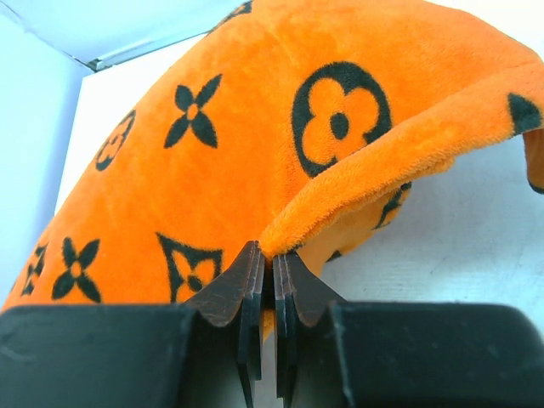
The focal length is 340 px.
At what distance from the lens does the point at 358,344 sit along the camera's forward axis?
0.031 metres

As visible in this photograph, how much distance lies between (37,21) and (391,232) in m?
0.799

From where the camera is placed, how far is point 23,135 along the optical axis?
68.6 centimetres

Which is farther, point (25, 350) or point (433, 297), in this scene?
point (433, 297)

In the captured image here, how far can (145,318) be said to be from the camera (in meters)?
0.033

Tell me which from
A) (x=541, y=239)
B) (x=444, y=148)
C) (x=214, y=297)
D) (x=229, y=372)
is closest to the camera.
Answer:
(x=229, y=372)

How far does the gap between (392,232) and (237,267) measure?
29.7 centimetres

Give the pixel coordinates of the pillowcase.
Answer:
[255,161]

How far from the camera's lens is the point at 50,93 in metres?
0.737

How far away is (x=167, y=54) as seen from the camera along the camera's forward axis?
648 mm

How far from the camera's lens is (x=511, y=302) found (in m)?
0.303

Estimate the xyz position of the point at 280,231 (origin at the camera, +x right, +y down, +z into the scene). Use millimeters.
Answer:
(4, 11, 125)

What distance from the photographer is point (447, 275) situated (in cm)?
33.2

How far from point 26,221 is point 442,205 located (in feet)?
2.503

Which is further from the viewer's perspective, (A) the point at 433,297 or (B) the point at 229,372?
(A) the point at 433,297

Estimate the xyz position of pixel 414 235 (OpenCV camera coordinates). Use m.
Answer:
(0.154, 0.035, 0.355)

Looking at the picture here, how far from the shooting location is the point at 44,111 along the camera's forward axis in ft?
2.373
